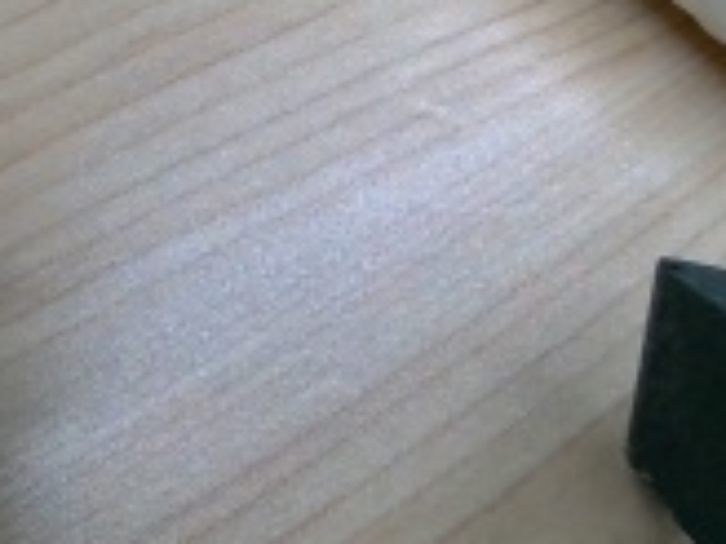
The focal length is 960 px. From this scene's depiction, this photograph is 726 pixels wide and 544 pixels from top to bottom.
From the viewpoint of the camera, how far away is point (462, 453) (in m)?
0.108

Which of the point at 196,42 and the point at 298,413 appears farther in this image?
the point at 196,42

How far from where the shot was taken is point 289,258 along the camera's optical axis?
0.116 meters

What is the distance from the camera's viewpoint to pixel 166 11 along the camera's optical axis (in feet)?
0.430

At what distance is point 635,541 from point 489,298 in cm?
3.0

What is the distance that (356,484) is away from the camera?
0.104 meters

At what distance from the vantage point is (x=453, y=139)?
12.8cm

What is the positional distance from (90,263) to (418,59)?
0.053 metres

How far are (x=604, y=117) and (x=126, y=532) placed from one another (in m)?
0.081

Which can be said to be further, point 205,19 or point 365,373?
point 205,19

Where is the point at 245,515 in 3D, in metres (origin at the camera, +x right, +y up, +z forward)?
(-0.013, -0.026, 0.101)

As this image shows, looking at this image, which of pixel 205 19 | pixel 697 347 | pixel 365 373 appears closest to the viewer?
pixel 697 347

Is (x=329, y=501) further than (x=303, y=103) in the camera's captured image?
No

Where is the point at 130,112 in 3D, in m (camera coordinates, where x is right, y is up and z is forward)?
(-0.030, 0.021, 0.122)

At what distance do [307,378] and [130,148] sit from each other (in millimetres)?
38

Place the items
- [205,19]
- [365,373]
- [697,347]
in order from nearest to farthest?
[697,347] → [365,373] → [205,19]

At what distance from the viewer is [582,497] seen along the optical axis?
10.8 centimetres

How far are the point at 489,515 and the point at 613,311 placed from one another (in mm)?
30

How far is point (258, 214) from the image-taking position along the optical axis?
0.118 meters

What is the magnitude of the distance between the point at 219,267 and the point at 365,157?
2.5 centimetres

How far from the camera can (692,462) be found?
0.089m

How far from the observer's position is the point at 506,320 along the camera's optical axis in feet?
0.382

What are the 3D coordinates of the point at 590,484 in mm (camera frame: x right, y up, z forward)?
(24, -23, 109)
